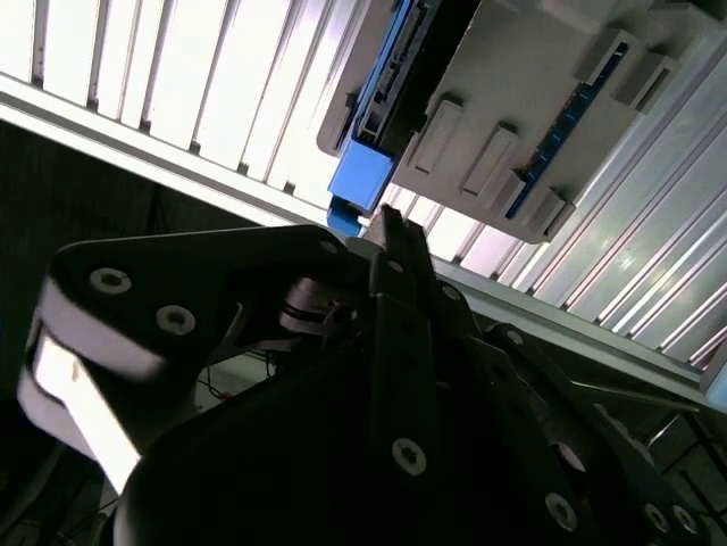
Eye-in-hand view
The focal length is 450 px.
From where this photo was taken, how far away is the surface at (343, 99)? about 32.1 centimetres
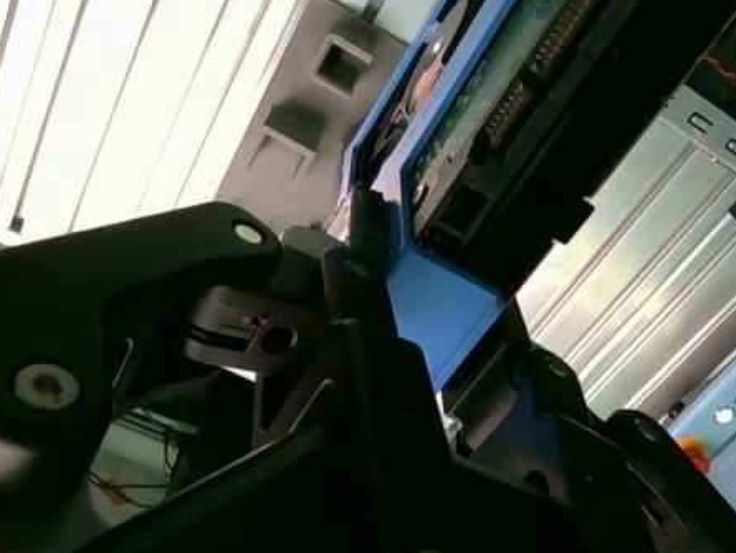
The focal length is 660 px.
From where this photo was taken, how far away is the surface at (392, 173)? about 17.0 centimetres
